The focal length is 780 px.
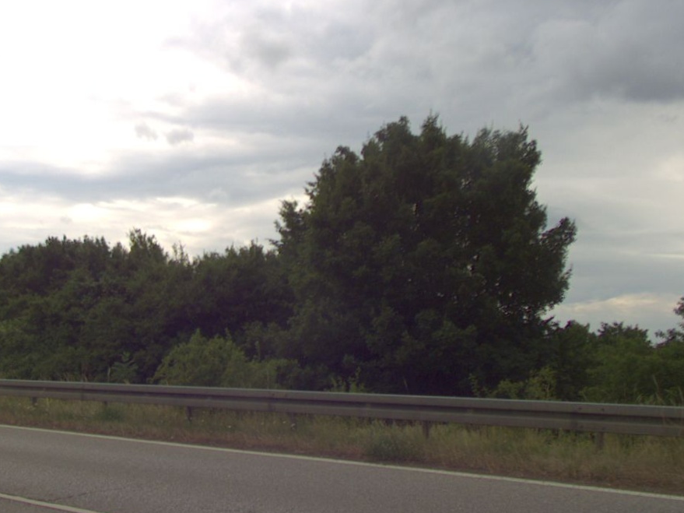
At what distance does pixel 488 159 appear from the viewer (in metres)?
23.0

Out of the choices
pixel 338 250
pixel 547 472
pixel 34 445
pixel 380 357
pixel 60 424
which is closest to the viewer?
pixel 547 472

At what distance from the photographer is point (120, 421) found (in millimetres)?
12266

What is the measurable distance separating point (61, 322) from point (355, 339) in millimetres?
12206

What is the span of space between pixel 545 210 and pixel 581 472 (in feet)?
48.6

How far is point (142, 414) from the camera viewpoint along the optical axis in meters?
12.4

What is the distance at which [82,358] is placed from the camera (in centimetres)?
2556

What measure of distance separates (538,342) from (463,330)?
532cm

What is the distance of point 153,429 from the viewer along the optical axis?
11.5 metres

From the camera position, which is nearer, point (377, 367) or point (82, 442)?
point (82, 442)

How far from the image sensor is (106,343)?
25235 mm

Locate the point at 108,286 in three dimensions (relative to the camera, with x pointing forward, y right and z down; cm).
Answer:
(2871, -883, 105)

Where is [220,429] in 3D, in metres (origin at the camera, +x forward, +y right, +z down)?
(11.28, -1.77, 2.48)

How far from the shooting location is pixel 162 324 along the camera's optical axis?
2497cm

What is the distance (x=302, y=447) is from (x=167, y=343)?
650 inches

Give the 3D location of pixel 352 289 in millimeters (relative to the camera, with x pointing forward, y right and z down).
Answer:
(22191, 270, 905)

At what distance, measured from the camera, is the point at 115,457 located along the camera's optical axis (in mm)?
9554

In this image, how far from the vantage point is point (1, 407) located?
46.4 ft

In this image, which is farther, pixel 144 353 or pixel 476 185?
pixel 144 353

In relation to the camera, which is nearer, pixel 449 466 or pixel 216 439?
pixel 449 466

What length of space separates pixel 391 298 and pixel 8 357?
15371mm

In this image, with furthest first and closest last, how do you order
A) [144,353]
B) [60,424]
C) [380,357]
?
1. [144,353]
2. [380,357]
3. [60,424]

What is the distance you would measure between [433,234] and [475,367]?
357 centimetres
